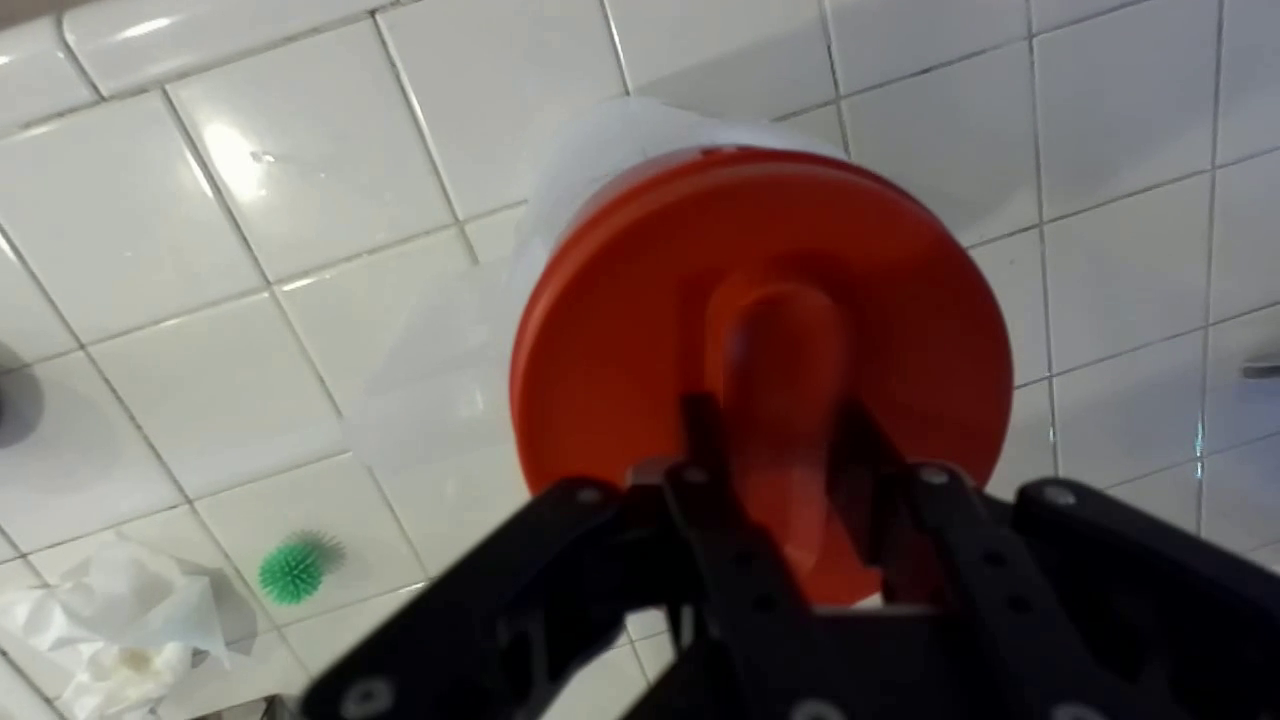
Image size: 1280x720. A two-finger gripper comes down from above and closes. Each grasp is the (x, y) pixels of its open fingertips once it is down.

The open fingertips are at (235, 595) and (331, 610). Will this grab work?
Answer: No

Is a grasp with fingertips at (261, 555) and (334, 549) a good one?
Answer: Yes

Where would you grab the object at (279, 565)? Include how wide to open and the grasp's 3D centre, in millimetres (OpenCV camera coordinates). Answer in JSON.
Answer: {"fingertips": [[253, 544], [342, 572]], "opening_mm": 58, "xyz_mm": [-224, 128, 476]}

